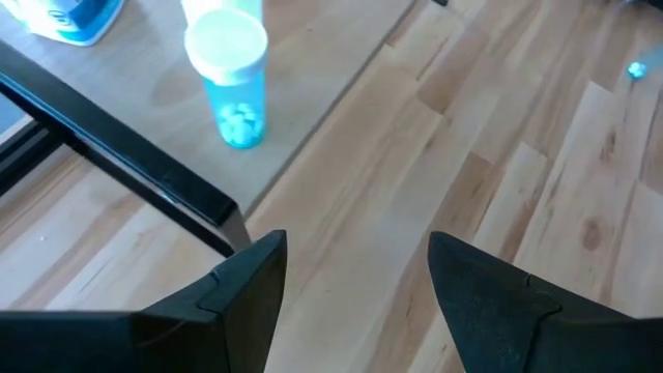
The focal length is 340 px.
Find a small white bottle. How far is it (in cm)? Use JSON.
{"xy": [73, 21], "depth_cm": 15.5}
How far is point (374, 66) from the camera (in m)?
0.38
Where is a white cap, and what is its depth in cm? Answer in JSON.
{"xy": [226, 34], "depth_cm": 11.0}
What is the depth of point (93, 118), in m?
0.12
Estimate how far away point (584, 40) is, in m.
0.44
